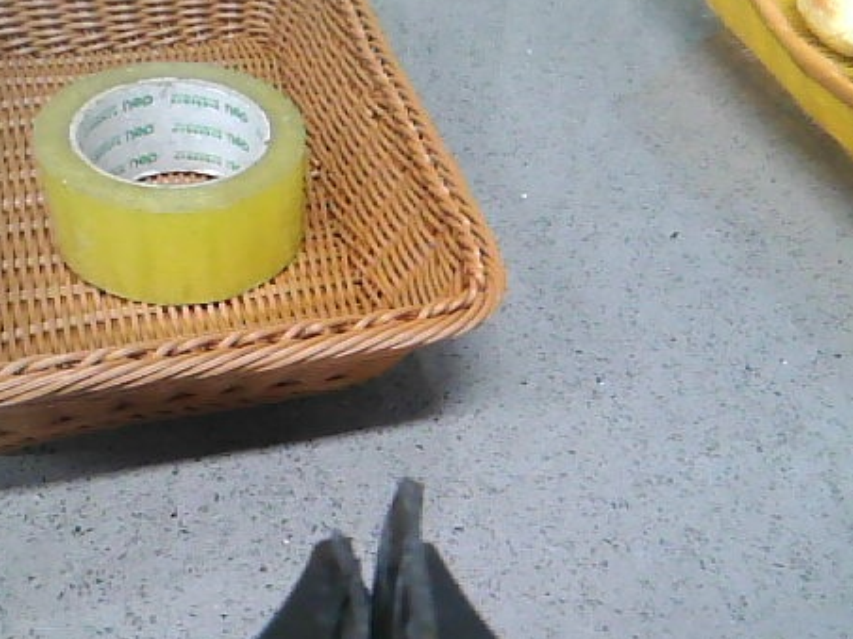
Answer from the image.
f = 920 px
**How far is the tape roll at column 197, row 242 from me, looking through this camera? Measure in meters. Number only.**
0.365

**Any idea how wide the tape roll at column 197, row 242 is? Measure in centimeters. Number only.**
10.3

